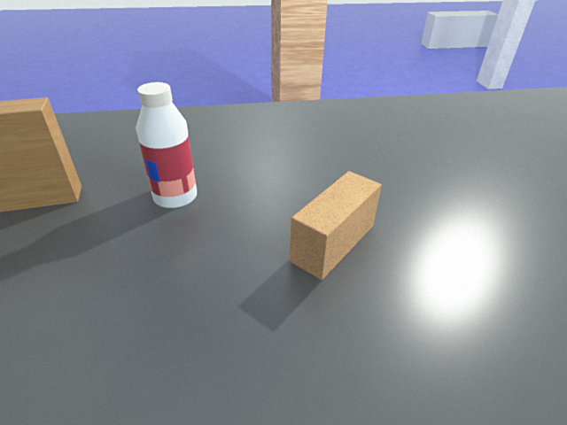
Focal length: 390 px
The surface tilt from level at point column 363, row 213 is 90 deg.
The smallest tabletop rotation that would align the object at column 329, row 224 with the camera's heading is 38 deg.
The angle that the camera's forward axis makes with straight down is 51 deg.
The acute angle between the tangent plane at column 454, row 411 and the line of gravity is 90 deg.
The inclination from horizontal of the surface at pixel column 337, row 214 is 0 deg.
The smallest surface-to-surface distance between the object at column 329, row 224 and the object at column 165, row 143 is 14.5cm.
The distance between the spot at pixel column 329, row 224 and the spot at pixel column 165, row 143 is 18.3cm.
